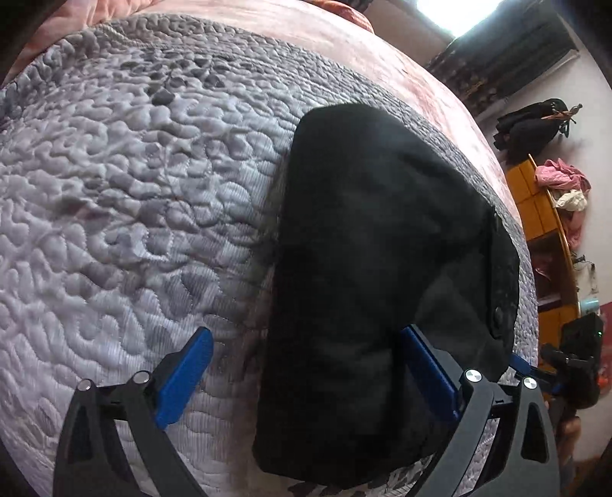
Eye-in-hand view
Question: Give me the depth of the spot at pixel (x=370, y=224). Use a full sentence.
Answer: The spot at pixel (x=370, y=224) appears at a camera distance of 0.114 meters.

Question: how far apart the spot at pixel (x=112, y=250) and the spot at pixel (x=308, y=286)
Use a full sentence.
Answer: The spot at pixel (x=112, y=250) and the spot at pixel (x=308, y=286) are 0.127 meters apart.

Question: What distance is the spot at pixel (x=400, y=90) from the camera at? Use a full sentence.
Answer: The range from the camera to the spot at pixel (x=400, y=90) is 0.420 meters.

Question: Tell me the distance from the viewpoint to the spot at pixel (x=308, y=286). Use a full sentence.
Answer: As far as I can tell, the spot at pixel (x=308, y=286) is 0.105 meters from the camera.

Question: hey which is further back, the spot at pixel (x=394, y=413) or the spot at pixel (x=265, y=288)
Use a full sentence.
Answer: Measured from the camera, the farther of the spot at pixel (x=394, y=413) and the spot at pixel (x=265, y=288) is the spot at pixel (x=265, y=288).

Question: Depth estimate for the spot at pixel (x=259, y=318), please. Use a full sentence.
Answer: Measured from the camera, the spot at pixel (x=259, y=318) is 0.145 meters away.

Question: What's the depth to the spot at pixel (x=112, y=250)? Use a full sentence.
Answer: The spot at pixel (x=112, y=250) has a depth from the camera of 0.113 meters.

